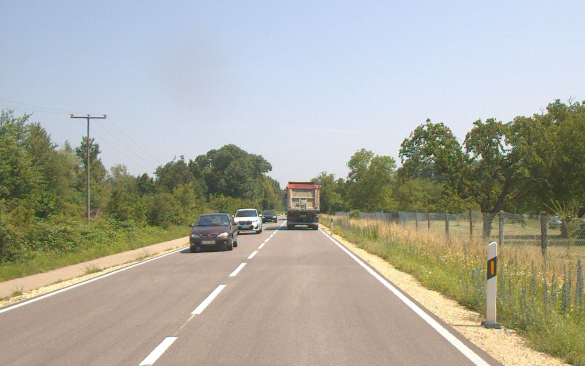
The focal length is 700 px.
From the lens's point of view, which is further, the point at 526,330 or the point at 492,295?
the point at 492,295

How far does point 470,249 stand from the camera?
20076 mm

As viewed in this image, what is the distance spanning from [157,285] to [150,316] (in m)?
4.70

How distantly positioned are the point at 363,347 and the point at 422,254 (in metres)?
14.2

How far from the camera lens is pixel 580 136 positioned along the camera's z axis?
4263 cm

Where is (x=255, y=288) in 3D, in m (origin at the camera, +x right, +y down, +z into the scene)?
(-0.72, 1.98, 13.75)

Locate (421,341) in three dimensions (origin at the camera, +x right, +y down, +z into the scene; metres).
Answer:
(1.52, 1.78, 8.21)

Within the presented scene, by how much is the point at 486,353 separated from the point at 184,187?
184 feet

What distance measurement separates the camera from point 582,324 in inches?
353

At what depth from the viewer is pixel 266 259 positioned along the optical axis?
2207cm

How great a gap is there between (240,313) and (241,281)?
4678mm

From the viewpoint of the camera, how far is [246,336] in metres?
8.53

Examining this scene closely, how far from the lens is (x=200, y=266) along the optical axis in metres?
19.8

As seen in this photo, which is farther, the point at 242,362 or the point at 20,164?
the point at 20,164

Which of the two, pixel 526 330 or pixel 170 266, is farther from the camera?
pixel 170 266

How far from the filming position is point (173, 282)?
50.8 ft

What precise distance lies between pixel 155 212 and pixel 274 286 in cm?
3778

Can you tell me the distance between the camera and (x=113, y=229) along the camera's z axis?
37839 millimetres

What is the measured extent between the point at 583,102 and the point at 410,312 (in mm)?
39506

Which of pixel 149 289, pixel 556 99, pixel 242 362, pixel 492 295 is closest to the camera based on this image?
pixel 242 362

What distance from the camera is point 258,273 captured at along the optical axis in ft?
55.3

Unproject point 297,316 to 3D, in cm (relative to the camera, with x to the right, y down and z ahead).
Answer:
(7, 183, 1008)

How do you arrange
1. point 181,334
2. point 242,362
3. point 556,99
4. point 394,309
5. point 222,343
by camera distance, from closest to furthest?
point 242,362 < point 222,343 < point 181,334 < point 394,309 < point 556,99
